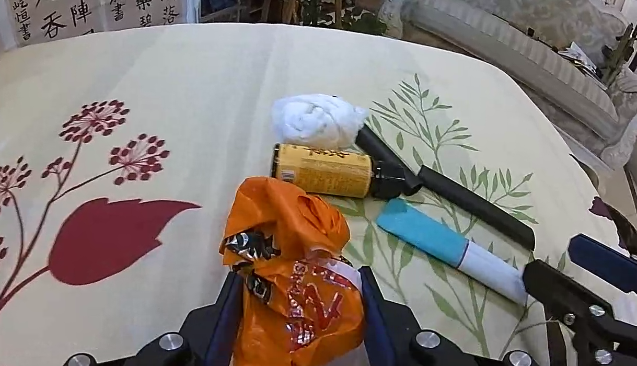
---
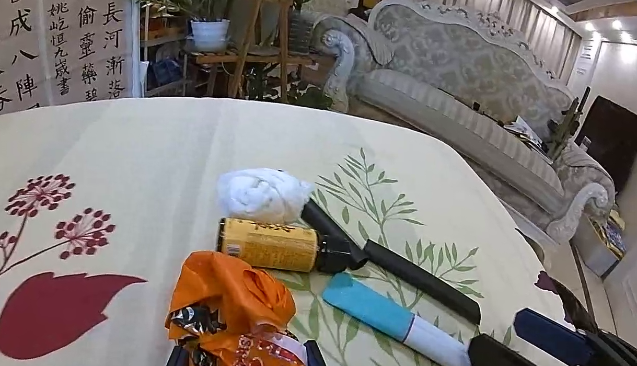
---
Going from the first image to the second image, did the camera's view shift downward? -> no
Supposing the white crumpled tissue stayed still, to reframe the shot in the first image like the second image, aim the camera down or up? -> up
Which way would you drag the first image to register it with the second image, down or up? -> down
